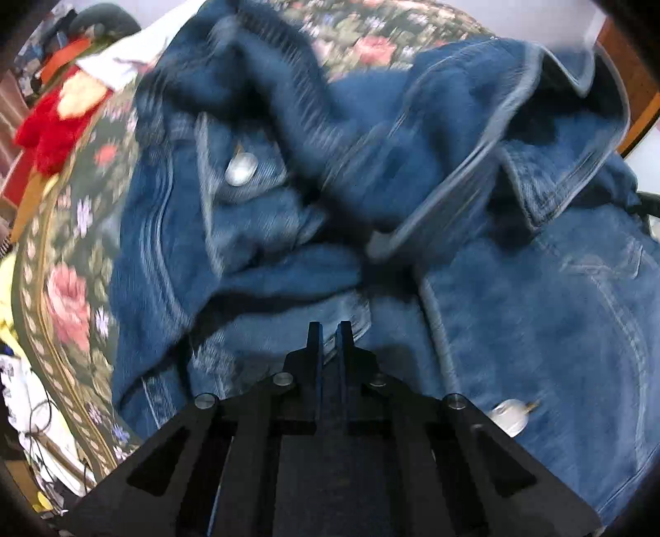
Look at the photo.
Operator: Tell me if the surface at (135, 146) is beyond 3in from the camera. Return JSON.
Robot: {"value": true}
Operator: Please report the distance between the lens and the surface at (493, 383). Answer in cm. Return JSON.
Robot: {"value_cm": 7.7}
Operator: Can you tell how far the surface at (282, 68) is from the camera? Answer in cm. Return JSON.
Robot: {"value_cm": 9.5}
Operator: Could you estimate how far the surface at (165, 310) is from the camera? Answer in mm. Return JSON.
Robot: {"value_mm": 97}
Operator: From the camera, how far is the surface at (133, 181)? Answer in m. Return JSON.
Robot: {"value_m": 0.114}
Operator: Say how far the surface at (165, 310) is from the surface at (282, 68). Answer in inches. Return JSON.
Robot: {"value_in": 5.0}
